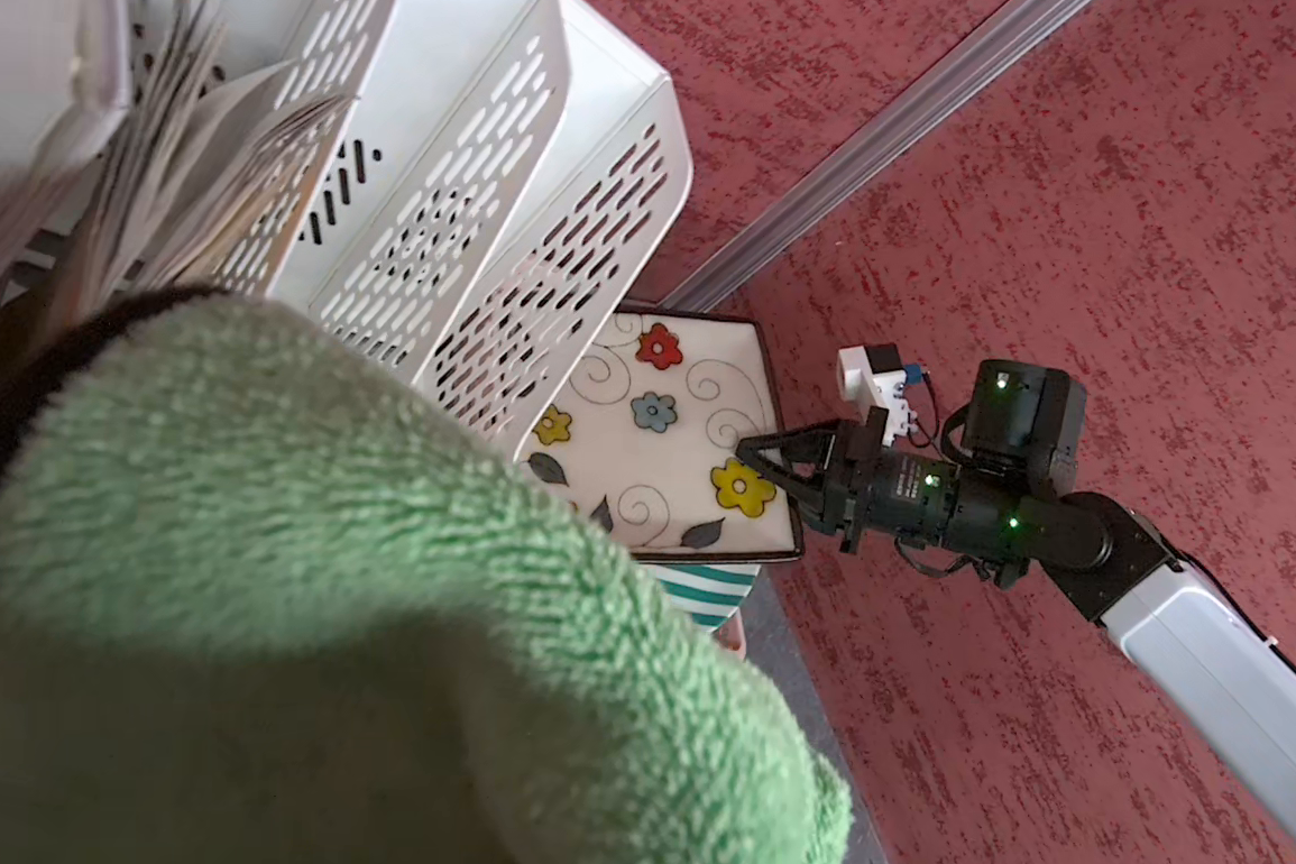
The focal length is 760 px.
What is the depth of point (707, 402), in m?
0.58
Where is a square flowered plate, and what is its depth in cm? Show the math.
Location: (669, 392)
Edges: (659, 312), (659, 561)
Apparent size = 561 − 312 = 249 px
True size ≈ 19.2 cm
Depth = focal length × true size / apparent size = 760 × 19.2 / 249 = 58.6 cm
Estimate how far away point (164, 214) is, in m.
0.23
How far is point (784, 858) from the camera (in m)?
0.07
